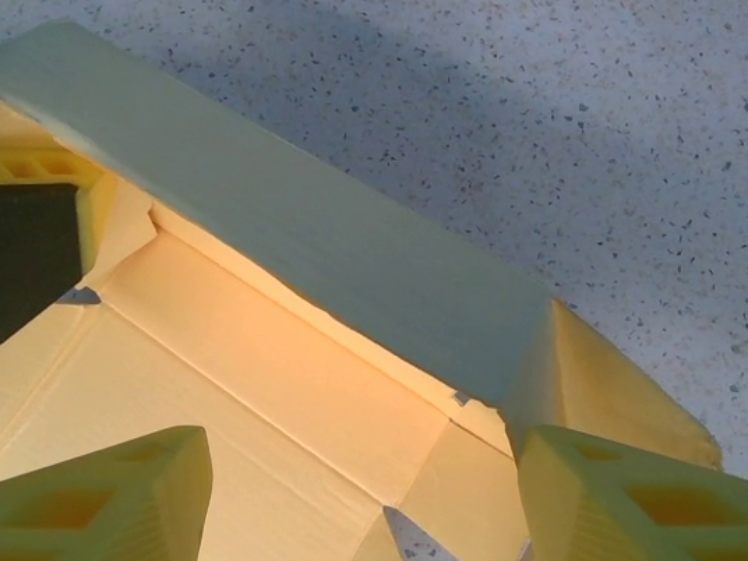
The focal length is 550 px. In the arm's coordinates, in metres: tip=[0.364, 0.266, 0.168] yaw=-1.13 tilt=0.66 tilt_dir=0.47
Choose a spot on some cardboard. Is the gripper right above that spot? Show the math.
Cardboard: pixel (352, 352)
Where the gripper would land: (371, 400)
Gap right in the image ~ -0.008 m
Gap up in the image ~ 0.019 m
Image right, in the arm's axes = (cos(yaw), sin(yaw)) = (cos(-1.13), sin(-1.13)) = (0.427, -0.904)
Image up, in the arm's axes = (-sin(yaw), cos(yaw)) = (0.904, 0.427)
Move = gap right * image right + gap up * image up = -0.008 * (0.427, -0.904) + 0.019 * (0.904, 0.427) = (0.014, 0.015) m
New position = tip + move = (0.364, 0.266) + (0.014, 0.015) = (0.378, 0.281) m
Distance to move = sqrt(0.014**2 + 0.015**2) = 0.021 m
Lined up (within 0.02 m)? 0.021 >= 0.02, so no
